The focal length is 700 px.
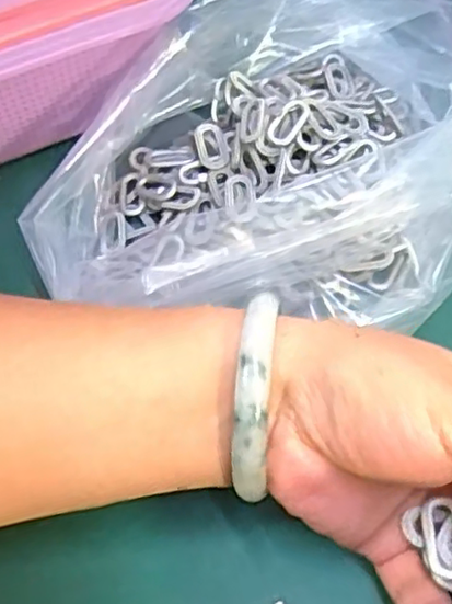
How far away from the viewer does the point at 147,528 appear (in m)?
0.267

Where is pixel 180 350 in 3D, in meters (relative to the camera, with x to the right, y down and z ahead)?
(-0.015, 0.015, 0.231)

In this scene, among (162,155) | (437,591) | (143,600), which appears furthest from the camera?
(162,155)

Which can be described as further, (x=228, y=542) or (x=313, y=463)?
(x=228, y=542)

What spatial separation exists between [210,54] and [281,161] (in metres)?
0.077

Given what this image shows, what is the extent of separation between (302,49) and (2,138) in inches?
6.41

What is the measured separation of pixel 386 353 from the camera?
20.9 centimetres

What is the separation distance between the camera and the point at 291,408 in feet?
0.718

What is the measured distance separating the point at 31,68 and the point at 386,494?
232mm

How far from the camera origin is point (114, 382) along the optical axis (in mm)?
230

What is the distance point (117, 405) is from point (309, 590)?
0.093m

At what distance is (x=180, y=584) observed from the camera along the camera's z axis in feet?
0.837

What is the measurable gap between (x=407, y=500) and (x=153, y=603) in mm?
94

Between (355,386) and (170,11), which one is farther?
(170,11)

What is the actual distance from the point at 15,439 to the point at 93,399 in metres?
0.027

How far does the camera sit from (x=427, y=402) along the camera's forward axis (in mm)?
198

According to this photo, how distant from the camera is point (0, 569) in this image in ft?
0.874

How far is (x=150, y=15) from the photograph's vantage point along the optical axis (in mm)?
317

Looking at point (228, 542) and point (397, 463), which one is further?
point (228, 542)

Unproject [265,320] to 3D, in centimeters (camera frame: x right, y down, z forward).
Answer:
(1.3, 0.6, 22.9)

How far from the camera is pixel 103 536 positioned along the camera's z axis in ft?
0.878

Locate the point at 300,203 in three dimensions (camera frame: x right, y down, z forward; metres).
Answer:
(0.034, -0.045, 0.314)

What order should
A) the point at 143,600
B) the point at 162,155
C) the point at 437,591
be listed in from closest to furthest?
the point at 437,591, the point at 143,600, the point at 162,155
